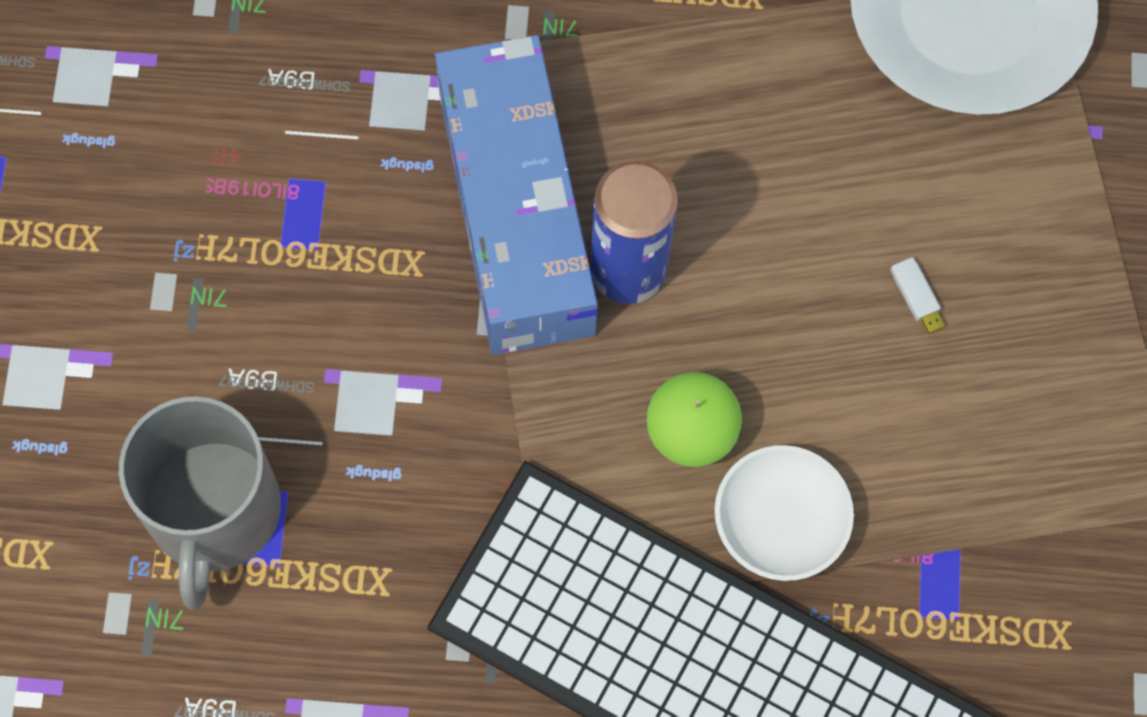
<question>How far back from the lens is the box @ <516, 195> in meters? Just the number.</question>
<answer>1.47</answer>
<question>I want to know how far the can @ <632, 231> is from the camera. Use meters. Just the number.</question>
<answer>1.39</answer>
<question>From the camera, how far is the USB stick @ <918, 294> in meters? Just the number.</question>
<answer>1.51</answer>
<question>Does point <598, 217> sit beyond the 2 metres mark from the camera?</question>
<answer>No</answer>
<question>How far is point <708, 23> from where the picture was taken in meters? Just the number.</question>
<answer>1.58</answer>
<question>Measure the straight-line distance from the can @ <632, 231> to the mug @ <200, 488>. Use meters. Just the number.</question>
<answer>0.34</answer>
